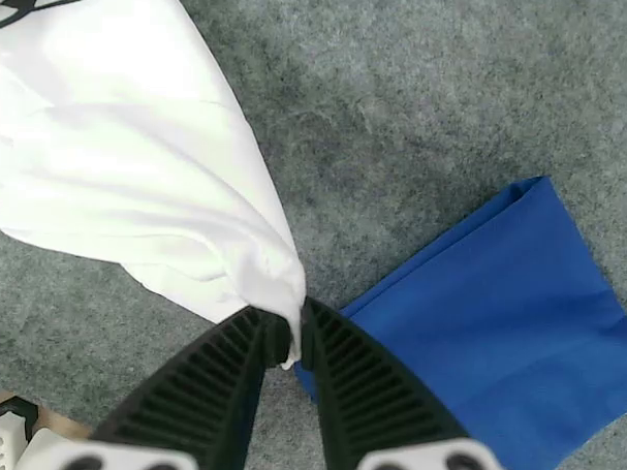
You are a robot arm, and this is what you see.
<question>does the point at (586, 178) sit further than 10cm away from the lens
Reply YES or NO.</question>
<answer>YES</answer>
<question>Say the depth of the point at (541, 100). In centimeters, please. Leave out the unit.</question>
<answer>26.6</answer>
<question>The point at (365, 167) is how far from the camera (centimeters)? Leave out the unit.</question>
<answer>26.0</answer>
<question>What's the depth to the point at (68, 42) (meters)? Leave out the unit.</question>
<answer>0.181</answer>
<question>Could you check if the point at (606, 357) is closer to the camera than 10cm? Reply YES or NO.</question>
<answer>NO</answer>
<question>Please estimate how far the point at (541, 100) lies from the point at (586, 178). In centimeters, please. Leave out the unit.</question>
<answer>5.8</answer>
